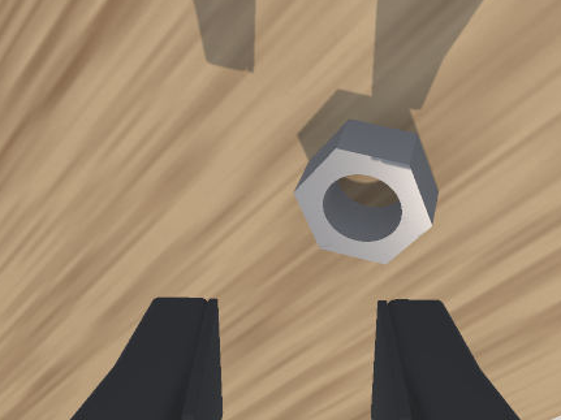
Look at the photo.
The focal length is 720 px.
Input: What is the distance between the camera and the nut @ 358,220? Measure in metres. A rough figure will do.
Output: Around 0.16 m
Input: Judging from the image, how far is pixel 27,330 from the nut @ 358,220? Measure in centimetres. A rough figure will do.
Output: Around 12 cm
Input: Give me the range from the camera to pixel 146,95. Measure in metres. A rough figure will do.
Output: Around 0.17 m
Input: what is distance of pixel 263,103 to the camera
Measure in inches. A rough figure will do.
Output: Around 6 in
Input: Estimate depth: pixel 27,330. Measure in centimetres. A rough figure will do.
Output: Around 23 cm
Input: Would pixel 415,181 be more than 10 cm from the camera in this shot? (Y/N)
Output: Y
